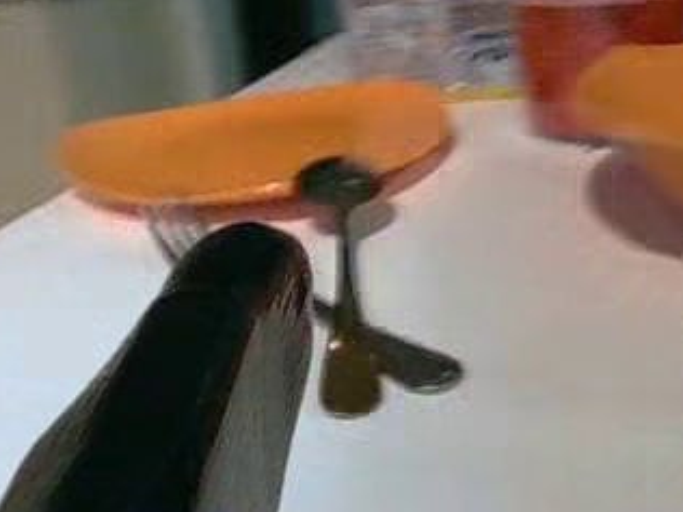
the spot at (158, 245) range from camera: 16 inches.
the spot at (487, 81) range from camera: 22 inches.
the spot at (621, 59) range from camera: 15 inches.
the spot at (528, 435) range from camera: 9 inches.
